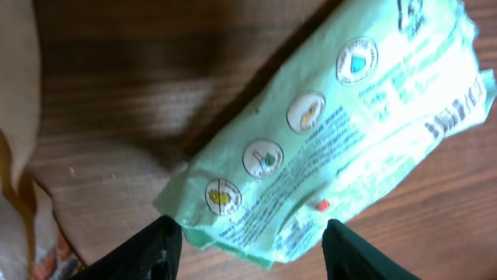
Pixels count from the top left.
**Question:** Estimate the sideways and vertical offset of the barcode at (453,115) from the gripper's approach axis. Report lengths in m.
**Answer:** 0.071 metres right, 0.042 metres up

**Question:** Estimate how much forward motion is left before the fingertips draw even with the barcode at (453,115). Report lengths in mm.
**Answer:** Roughly 11 millimetres

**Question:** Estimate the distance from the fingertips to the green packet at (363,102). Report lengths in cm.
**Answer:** Roughly 6.1 centimetres

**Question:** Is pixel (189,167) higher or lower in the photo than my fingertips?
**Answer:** Higher

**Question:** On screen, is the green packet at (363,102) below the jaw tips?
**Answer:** No

